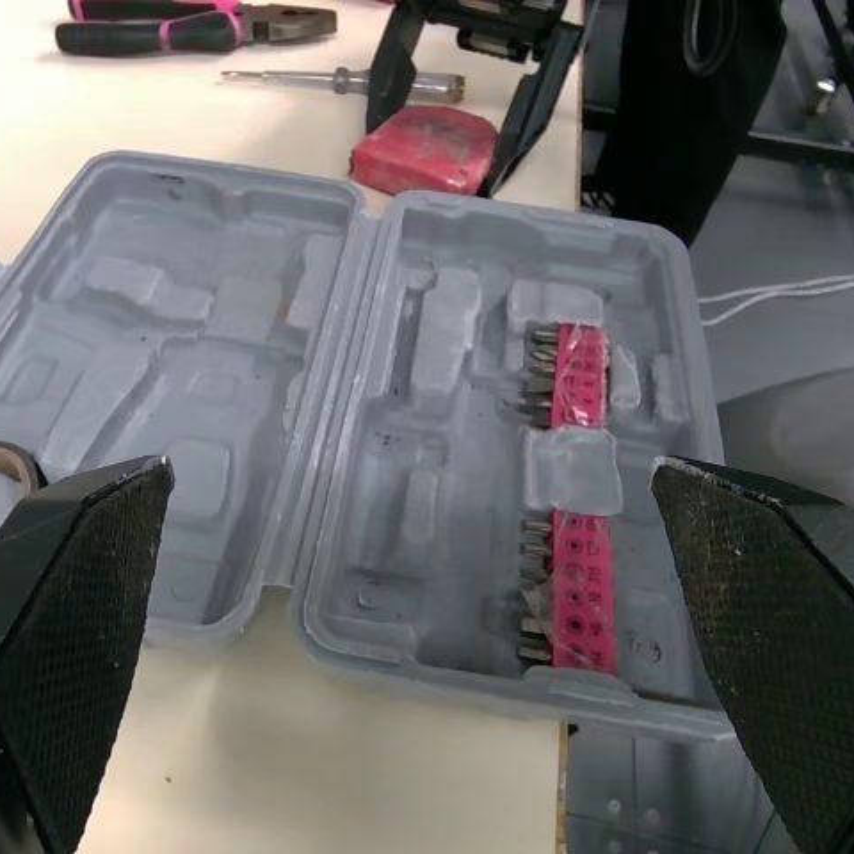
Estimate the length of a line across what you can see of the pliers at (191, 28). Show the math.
Actual span ≈ 15.3 cm
Endpoints: (56, 28), (335, 28)
Span in the image = 335 - 56 = 279 px
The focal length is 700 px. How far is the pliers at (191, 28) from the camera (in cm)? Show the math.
Depth = focal length × actual span / span in the image = 700 × 15.3 / 279 = 38.4 cm
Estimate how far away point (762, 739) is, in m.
0.07
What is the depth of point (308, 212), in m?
0.29
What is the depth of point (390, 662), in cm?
16.8
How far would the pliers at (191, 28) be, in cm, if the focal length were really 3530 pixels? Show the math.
Depth = focal length × actual span / span in the image = 3530 × 15.3 / 279 = 193.6 cm
